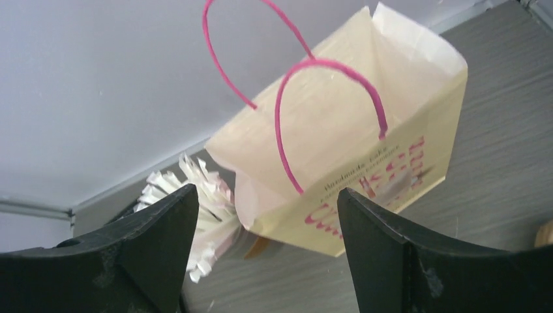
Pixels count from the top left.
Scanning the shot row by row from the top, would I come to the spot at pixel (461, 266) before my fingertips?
No.
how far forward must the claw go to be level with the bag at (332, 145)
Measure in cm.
Around 18.3 centimetres.
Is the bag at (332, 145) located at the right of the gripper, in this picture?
Yes.
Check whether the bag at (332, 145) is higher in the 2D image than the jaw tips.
Yes.
